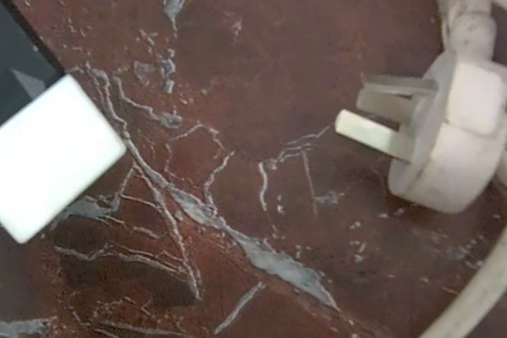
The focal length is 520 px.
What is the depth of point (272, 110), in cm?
17.1
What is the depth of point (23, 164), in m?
0.107
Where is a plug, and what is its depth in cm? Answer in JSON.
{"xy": [452, 109], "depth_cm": 11.8}
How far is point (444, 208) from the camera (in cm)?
13.0
